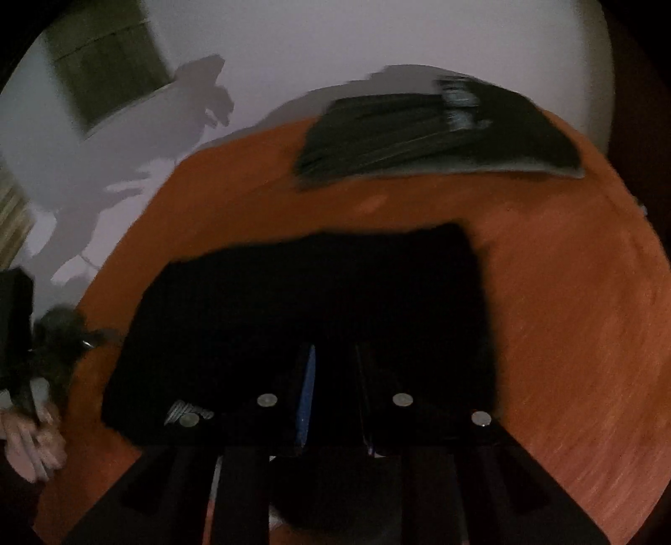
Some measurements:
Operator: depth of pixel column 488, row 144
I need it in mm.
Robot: around 319 mm
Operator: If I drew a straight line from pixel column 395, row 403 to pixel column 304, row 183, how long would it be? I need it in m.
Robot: around 0.424 m
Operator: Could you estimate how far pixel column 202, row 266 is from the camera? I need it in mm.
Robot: around 385 mm
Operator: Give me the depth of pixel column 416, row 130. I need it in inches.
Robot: around 14.6 in
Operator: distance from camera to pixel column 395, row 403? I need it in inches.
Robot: around 3.1 in
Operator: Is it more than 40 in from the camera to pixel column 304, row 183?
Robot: nope
